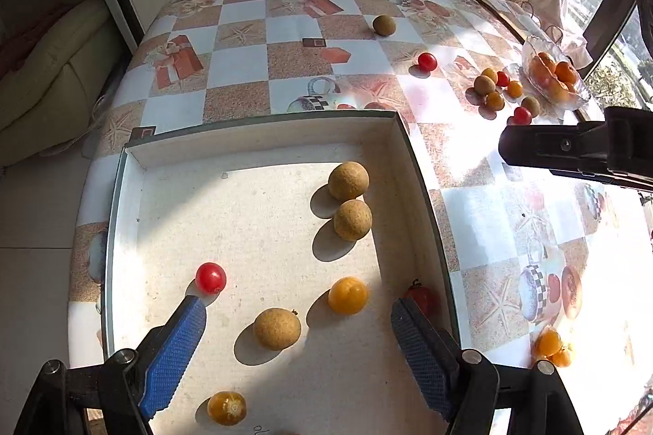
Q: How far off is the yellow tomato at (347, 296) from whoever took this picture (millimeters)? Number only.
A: 157
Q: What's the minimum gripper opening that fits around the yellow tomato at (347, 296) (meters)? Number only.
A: 0.025
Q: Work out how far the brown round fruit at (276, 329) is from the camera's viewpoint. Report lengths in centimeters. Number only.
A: 14.7
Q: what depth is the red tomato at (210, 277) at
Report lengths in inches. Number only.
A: 6.4
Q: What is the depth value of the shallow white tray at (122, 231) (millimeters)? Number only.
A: 172
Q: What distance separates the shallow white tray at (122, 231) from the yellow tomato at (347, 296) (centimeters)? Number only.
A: 15.7
